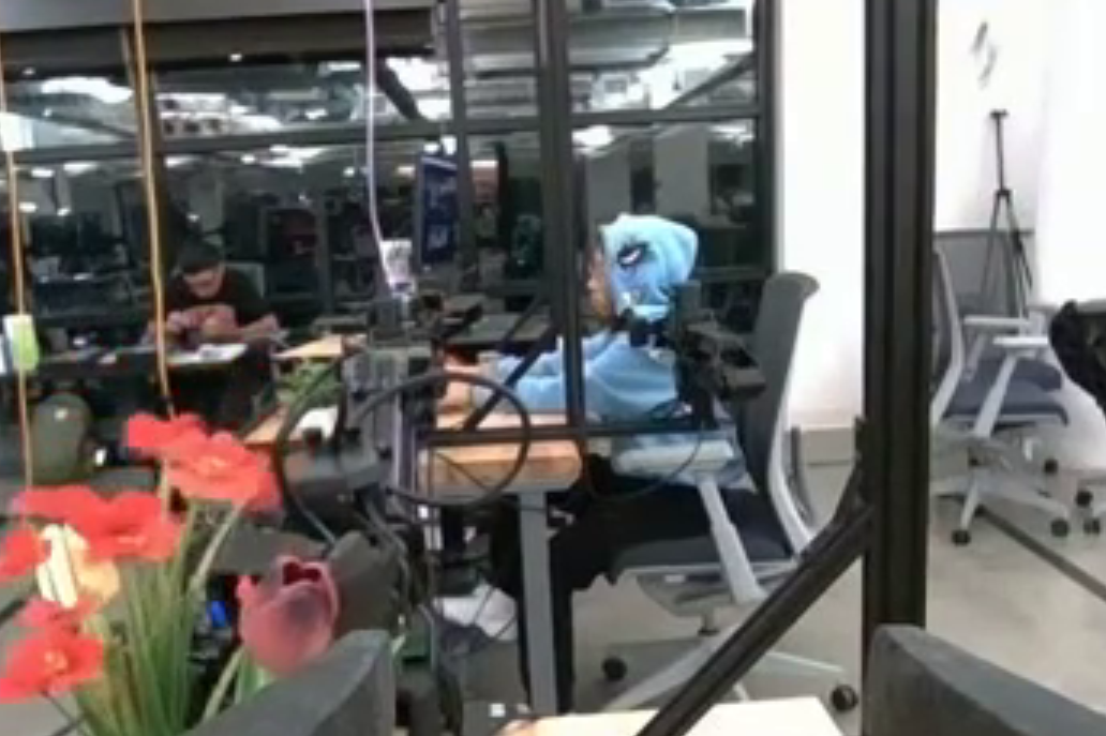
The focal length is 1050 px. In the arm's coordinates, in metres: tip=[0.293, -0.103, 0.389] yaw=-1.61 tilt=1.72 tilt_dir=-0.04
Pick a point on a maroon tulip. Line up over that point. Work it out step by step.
Maroon tulip: at (294, 599)
Going straight down, the gripper lands: below the image
Error right in the image ≈ -0.112 m
Error up in the image ≈ 0.284 m
Image right, in the arm's axes = (cos(yaw), sin(yaw)) = (cos(-1.61), sin(-1.61)) = (-0.039, -0.999)
Image up, in the arm's axes = (-sin(yaw), cos(yaw)) = (0.999, -0.039)
Move = error right * image right + error up * image up = -0.112 * (-0.039, -0.999) + 0.284 * (0.999, -0.039) = (0.288, 0.101) m
Goal = tip + move = (0.293, -0.103) + (0.288, 0.101) = (0.581, -0.002) m
Length of the move = sqrt(0.288^2 + 0.101^2) = 0.305 m
Lined up already (within 0.02 m)? 0.305 >= 0.02, so no
